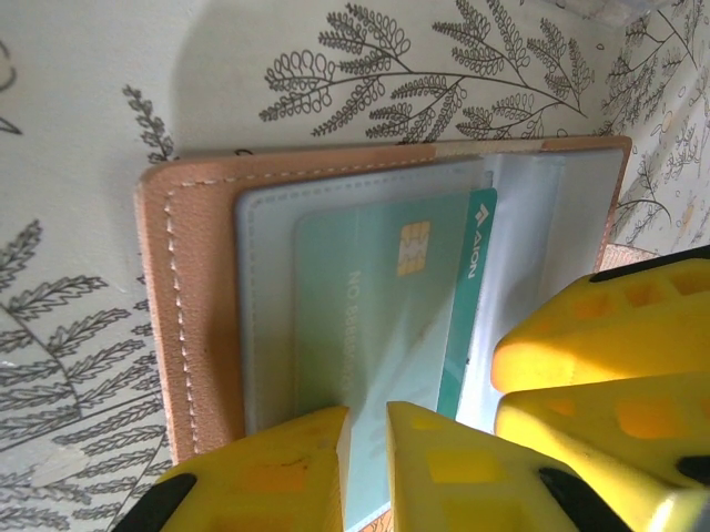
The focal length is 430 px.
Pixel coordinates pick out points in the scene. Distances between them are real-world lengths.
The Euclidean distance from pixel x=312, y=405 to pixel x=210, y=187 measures 4.8 centimeters.
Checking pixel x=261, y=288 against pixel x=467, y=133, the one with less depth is pixel x=261, y=288.
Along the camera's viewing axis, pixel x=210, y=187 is 6.3 centimeters out.
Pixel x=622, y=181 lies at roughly 15.6 centimeters from the camera.
